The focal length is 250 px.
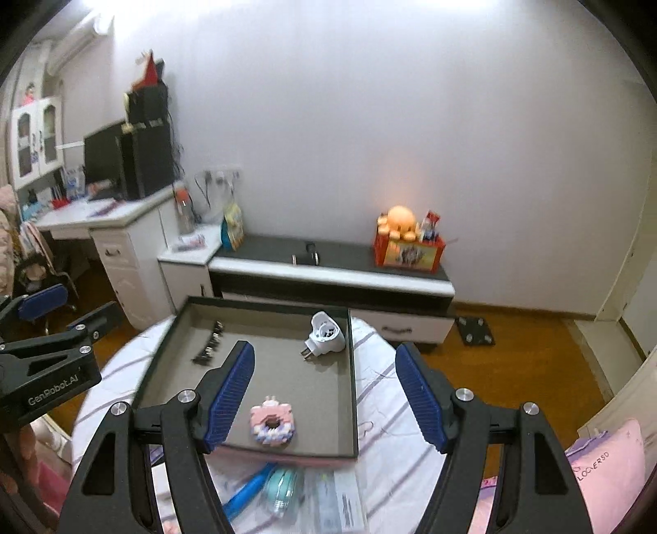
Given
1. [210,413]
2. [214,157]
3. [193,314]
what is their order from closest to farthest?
[210,413] → [193,314] → [214,157]

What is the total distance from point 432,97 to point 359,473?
137.2 centimetres

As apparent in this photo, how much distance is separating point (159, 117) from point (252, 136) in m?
0.529

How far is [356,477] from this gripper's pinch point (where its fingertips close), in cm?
19.5

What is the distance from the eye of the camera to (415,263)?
1.186 metres

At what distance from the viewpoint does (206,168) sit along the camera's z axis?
118.8 cm

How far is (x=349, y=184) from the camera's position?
3.947 feet

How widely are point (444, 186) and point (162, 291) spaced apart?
1.588 meters

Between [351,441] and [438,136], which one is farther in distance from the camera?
[438,136]

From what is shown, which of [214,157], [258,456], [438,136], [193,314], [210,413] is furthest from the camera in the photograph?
[214,157]

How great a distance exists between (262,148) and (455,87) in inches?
40.52

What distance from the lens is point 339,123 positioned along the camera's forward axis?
1.027m

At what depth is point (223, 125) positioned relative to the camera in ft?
3.433

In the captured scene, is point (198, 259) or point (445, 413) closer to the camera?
point (445, 413)

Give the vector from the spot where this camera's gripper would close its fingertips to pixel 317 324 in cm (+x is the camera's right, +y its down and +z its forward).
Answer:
(-1.0, 2.9, 25.6)

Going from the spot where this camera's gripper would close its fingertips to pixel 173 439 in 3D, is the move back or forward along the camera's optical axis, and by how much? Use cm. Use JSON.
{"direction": "back", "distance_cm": 7.7}

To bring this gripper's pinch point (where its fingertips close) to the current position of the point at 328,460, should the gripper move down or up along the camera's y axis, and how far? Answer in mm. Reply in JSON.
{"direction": "down", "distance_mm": 151}

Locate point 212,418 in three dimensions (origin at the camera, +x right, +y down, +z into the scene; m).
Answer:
(-0.035, 0.043, 0.066)

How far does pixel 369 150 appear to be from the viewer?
109.2 centimetres

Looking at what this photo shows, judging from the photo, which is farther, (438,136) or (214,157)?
(214,157)

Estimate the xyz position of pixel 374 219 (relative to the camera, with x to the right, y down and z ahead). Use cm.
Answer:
(27.0, -33.2, 129.8)

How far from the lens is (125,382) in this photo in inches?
11.40

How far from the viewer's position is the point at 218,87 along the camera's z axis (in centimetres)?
91.8

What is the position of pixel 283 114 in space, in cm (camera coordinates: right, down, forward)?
(-19.2, -80.2, 101.4)

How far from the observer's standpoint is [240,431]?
0.270 meters

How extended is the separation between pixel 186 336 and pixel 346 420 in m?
0.289

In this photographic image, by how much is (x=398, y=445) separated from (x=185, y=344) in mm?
358
